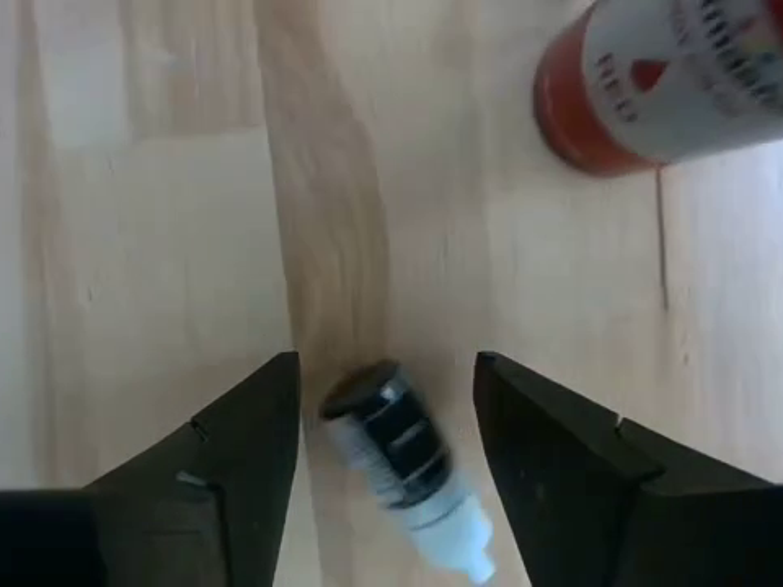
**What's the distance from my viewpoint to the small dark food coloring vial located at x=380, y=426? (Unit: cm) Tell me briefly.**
Estimated at 10.2 centimetres.

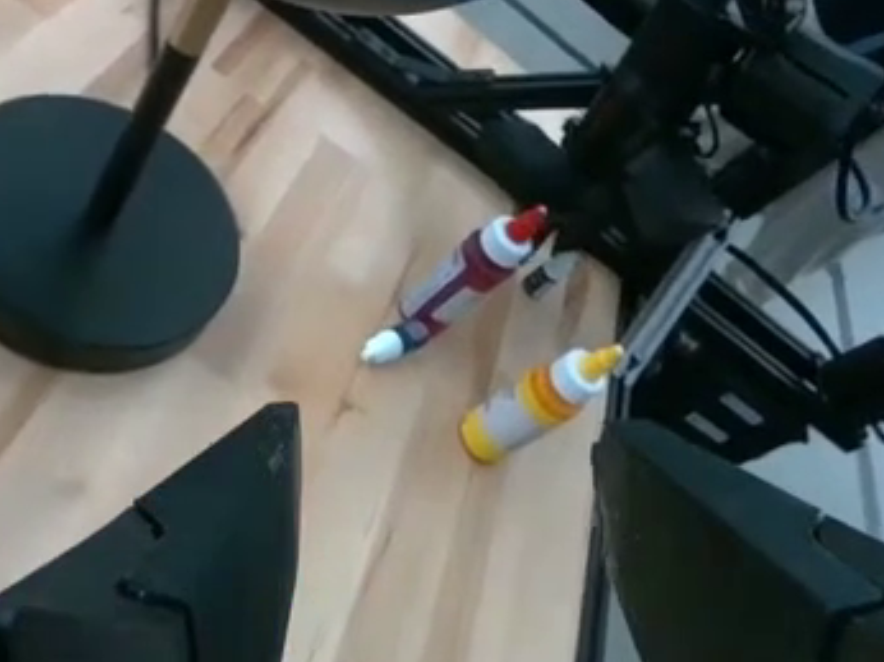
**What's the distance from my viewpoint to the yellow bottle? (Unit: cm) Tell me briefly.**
Estimated at 45.4 centimetres.

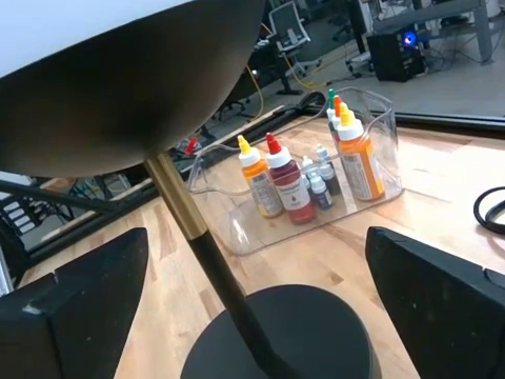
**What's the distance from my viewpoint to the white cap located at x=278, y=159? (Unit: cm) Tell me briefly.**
Estimated at 40.6 centimetres.

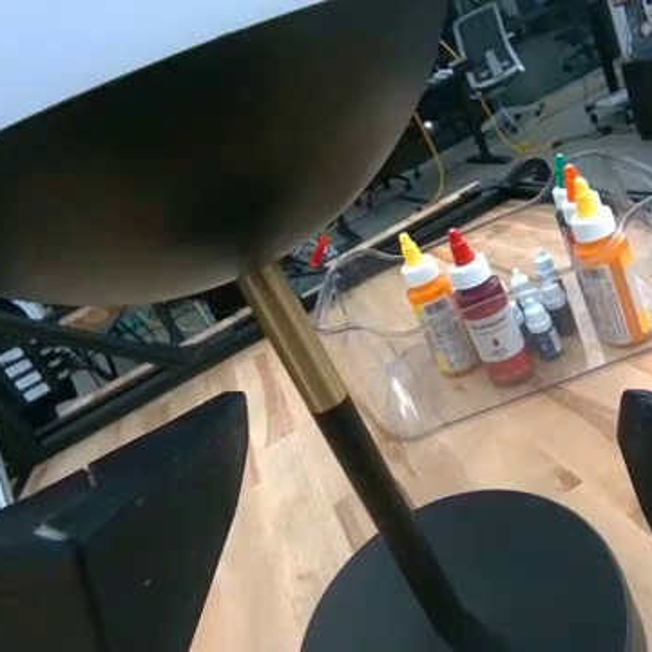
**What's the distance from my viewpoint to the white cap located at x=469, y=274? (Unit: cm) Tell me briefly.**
Estimated at 40.6 centimetres.

